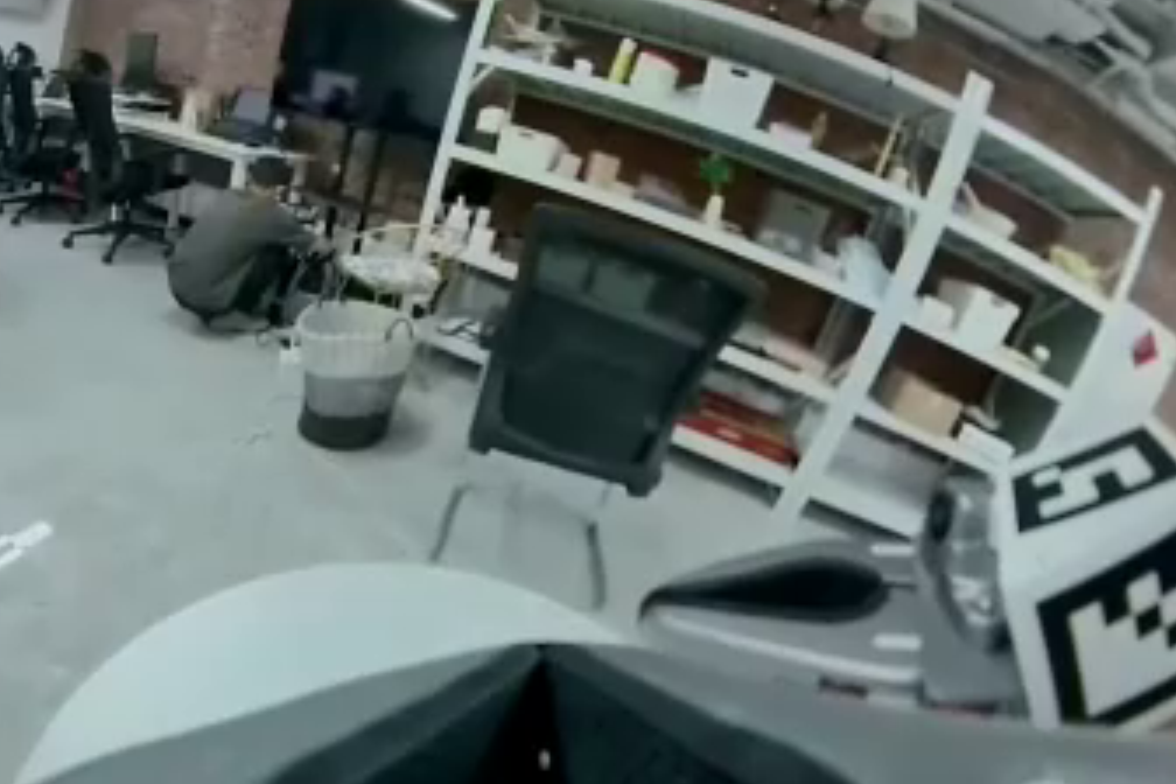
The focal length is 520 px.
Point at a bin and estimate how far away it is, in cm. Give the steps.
Location: (344, 376)
Opposite edges: (302, 372), (407, 372)
Apparent size = 407 - 302 = 105 px
Physical size ≈ 32.1 cm
Distance from the camera = focal length · physical size / apparent size = 520 · 32.1 / 105 = 159.0 cm
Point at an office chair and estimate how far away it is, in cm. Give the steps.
Location: (589, 376)
Opposite edges: (490, 343), (671, 436)
Apparent size = √((671 - 490)² + (436 - 343)²) = 203 px
Physical size ≈ 45.0 cm
Distance from the camera = focal length · physical size / apparent size = 520 · 45.0 / 203 = 115.3 cm
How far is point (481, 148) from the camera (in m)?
2.09
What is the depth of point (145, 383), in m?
1.57
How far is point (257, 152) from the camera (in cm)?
230.9
